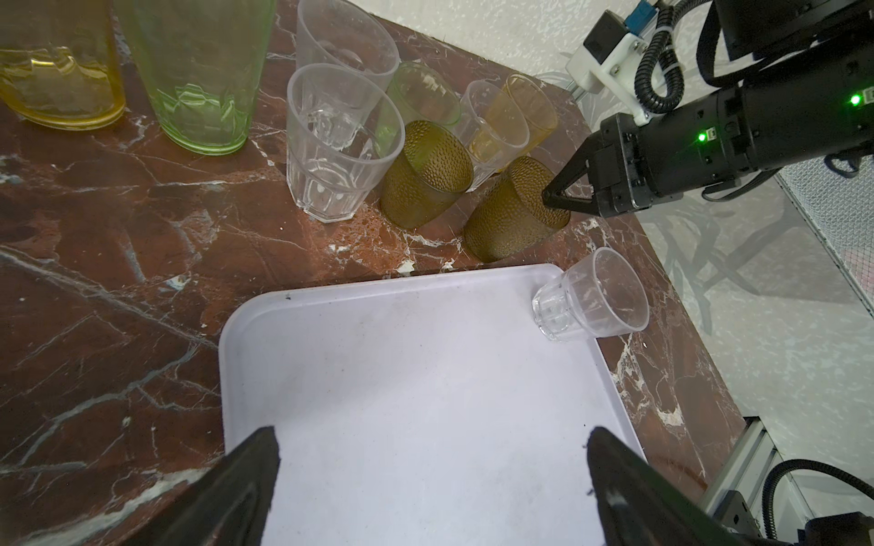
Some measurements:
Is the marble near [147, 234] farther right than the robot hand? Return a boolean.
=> False
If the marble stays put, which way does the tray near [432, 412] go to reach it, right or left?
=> Left.
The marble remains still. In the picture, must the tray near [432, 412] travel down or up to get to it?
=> Up.
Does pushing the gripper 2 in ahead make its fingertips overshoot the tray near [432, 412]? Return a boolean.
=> False
